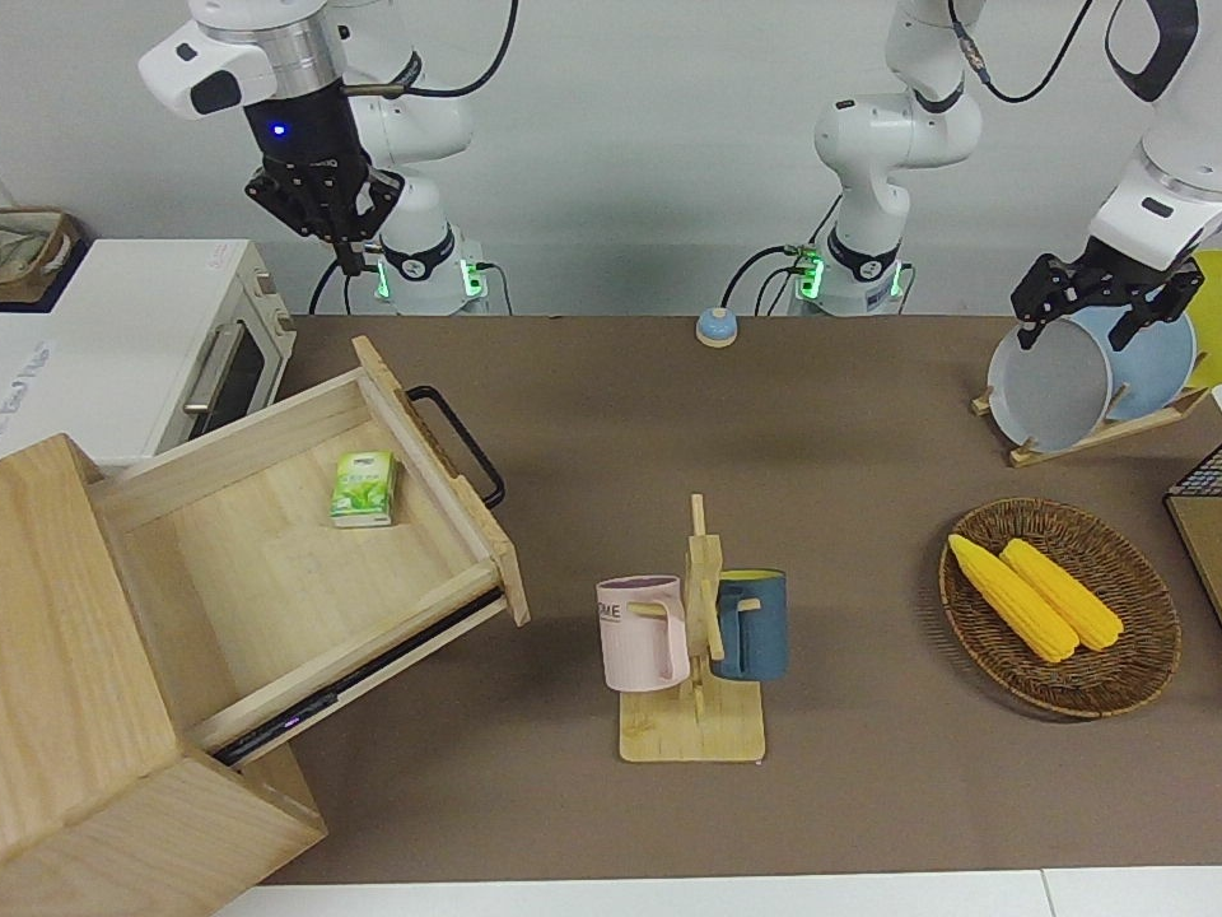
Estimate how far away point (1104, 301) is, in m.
0.710
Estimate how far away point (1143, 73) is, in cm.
57.9
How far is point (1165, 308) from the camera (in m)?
0.723
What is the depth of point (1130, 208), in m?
0.586
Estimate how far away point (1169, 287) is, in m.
0.706
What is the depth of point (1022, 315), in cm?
72.3
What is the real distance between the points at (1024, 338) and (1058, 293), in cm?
5.4
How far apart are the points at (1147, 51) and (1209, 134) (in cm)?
8.2
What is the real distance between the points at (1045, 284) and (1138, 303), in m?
0.095
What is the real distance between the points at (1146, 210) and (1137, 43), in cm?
12.4
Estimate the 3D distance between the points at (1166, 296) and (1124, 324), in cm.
4.1
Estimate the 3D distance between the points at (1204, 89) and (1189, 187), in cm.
6.9
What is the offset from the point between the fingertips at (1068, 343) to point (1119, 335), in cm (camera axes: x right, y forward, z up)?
4.3, -1.3, 0.6
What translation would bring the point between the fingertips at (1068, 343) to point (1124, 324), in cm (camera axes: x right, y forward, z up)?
4.4, -1.9, 1.6
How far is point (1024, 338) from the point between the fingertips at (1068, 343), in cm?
5.5
